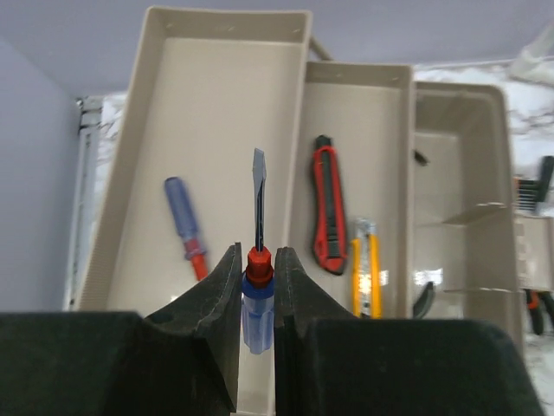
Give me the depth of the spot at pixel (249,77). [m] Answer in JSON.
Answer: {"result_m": 0.360}
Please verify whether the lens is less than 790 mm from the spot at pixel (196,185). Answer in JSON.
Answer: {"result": true}
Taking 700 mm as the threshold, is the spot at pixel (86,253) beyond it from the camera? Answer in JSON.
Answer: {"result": false}
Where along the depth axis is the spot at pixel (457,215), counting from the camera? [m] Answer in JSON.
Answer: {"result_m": 0.460}
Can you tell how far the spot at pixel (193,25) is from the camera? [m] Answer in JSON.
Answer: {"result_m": 0.365}
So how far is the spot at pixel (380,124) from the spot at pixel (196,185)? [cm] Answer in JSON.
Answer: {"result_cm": 23.0}
